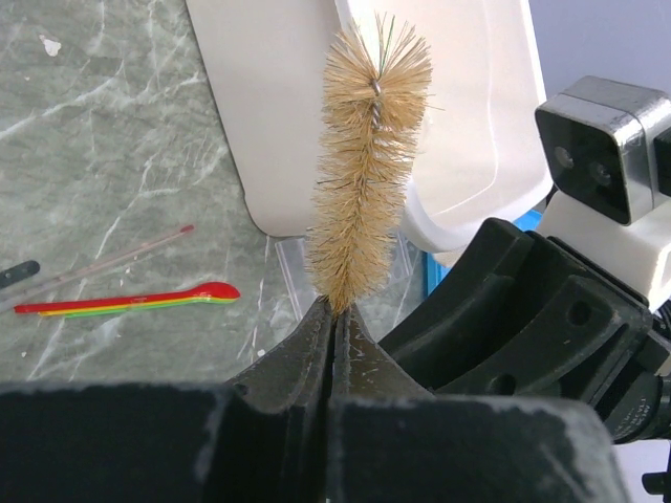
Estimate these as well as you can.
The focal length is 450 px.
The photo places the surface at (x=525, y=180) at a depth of 15 inches.
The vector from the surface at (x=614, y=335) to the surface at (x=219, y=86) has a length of 12 inches.
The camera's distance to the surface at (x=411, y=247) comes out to 21 inches.
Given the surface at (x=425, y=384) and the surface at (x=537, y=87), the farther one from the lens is the surface at (x=537, y=87).
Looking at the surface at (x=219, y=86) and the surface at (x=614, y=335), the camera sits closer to the surface at (x=614, y=335).
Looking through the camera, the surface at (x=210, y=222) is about 14 inches away.
